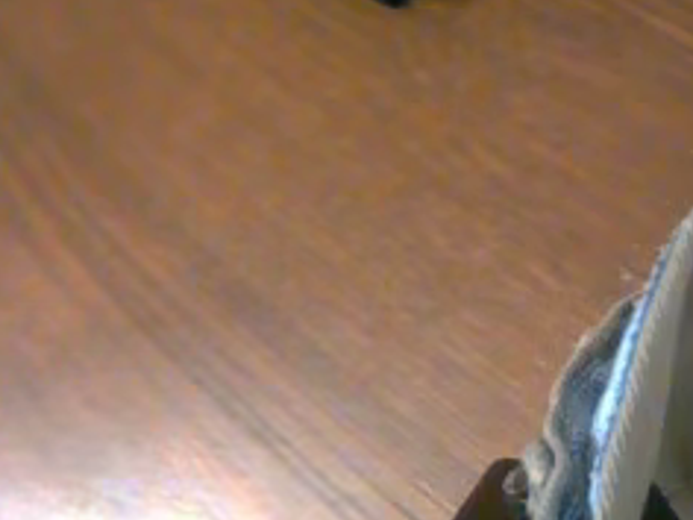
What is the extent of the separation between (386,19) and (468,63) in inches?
1.50

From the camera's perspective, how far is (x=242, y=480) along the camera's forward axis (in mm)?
299

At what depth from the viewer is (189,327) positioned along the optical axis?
325 millimetres

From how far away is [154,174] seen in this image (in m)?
0.352

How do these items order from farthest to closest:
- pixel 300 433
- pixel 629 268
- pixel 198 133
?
pixel 198 133 → pixel 300 433 → pixel 629 268

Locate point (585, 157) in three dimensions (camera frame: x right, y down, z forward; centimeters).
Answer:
(6.7, -2.9, 26.3)

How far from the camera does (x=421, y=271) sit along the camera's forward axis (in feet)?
0.928

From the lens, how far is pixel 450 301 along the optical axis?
0.276 metres

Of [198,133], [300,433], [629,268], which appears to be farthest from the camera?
[198,133]

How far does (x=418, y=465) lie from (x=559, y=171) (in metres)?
0.090

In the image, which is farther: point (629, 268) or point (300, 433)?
point (300, 433)

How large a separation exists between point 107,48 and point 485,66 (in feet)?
0.537

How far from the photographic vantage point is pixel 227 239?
1.069ft

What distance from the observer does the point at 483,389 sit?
263 millimetres

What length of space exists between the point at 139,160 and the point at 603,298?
182 mm

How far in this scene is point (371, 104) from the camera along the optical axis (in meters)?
0.308

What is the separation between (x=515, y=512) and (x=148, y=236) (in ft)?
0.910

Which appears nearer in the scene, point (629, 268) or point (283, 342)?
point (629, 268)

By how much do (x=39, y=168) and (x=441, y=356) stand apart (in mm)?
188

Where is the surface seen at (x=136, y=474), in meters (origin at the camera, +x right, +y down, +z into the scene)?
(-0.061, 0.065, 0.321)

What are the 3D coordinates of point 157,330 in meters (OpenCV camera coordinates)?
(-0.058, 0.022, 0.332)

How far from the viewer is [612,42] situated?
26.7cm

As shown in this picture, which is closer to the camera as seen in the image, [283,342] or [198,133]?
[283,342]
